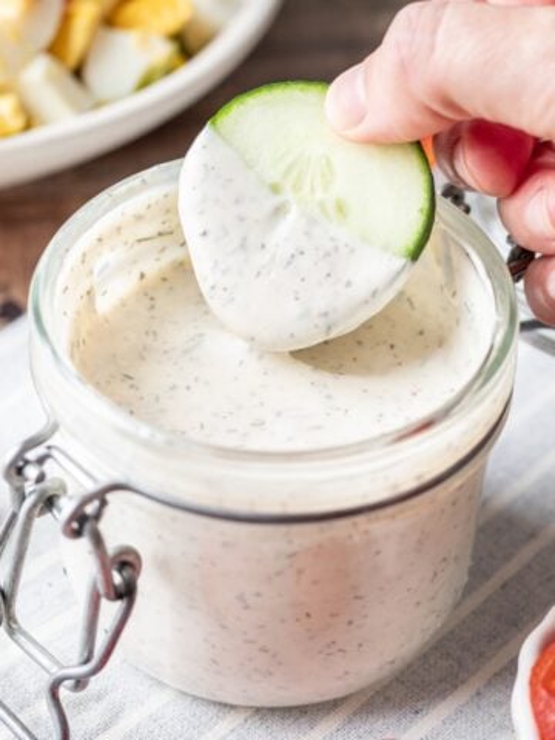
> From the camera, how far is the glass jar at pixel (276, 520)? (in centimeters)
39
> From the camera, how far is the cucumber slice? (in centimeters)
42
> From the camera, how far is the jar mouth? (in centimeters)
38
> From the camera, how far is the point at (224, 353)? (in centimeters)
43
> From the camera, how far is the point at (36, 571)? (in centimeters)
47
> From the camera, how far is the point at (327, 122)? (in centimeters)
42
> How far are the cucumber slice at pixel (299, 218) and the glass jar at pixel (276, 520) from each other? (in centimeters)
6
